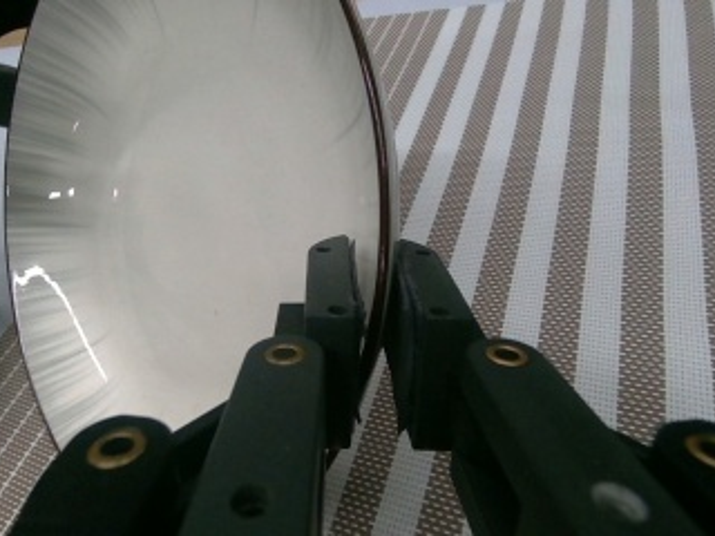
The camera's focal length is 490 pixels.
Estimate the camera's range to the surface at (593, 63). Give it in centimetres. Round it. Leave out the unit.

24

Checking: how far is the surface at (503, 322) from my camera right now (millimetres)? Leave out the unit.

159

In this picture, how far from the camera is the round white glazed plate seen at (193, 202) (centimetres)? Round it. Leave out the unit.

16

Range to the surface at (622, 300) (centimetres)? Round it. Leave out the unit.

15

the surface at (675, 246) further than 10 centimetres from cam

yes

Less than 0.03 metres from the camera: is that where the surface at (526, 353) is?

no

